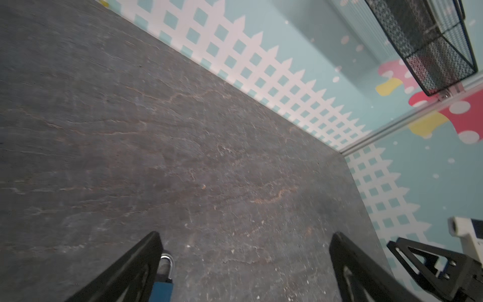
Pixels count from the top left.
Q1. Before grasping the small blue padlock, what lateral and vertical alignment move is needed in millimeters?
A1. Left: 96 mm; down: 143 mm

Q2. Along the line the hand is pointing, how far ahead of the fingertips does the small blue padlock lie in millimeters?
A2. About 45 mm

